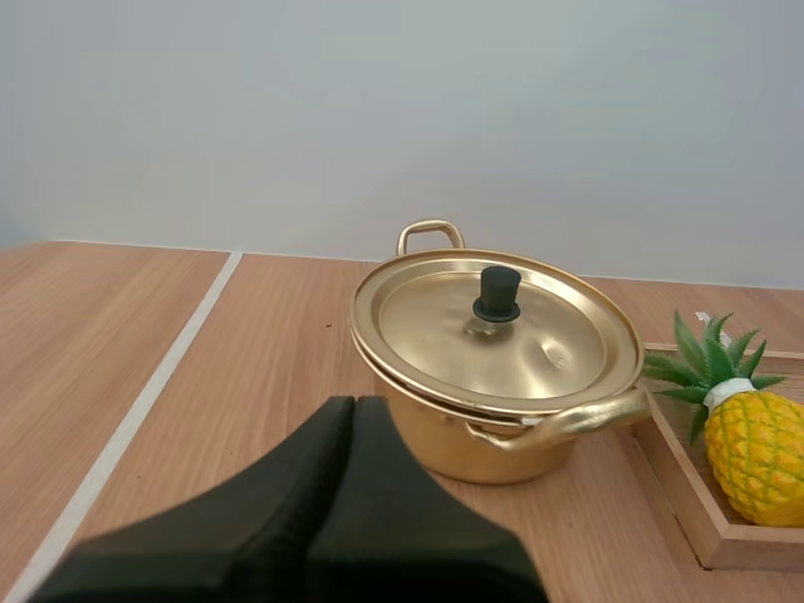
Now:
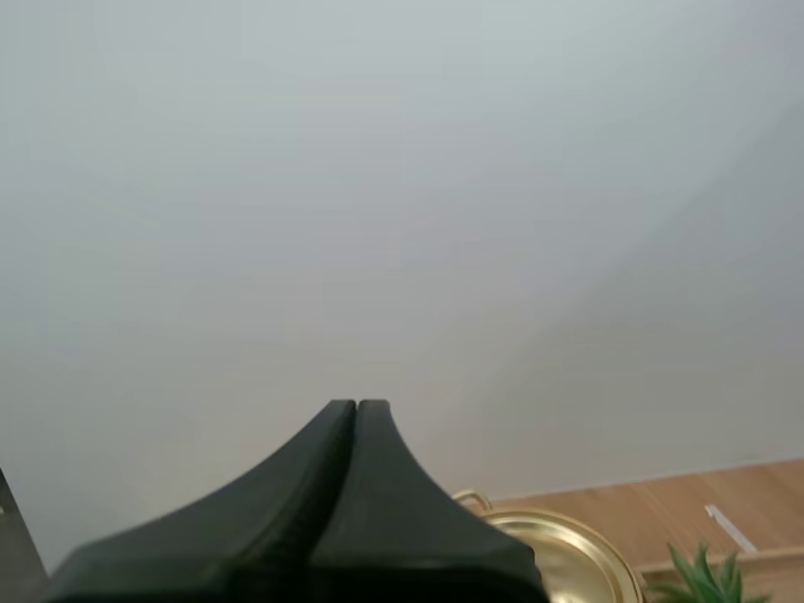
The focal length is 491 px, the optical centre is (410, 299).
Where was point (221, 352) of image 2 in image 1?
out of view
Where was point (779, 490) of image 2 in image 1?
[778, 312]
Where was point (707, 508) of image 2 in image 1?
[698, 314]
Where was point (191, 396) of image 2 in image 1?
[86, 37]
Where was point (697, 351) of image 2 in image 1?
[758, 131]
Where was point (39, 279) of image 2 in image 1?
out of view
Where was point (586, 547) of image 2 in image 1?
[577, 300]
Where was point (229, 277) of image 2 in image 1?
out of view
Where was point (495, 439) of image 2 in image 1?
[481, 191]
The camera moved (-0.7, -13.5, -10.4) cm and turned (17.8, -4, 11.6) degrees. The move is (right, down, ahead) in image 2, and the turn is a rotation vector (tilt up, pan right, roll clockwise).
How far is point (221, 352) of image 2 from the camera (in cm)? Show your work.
In image 1: out of view, so can't triangulate
Depth: about 52.7 cm
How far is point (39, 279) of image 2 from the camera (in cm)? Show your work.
In image 1: out of view, so can't triangulate
Depth: about 49.0 cm
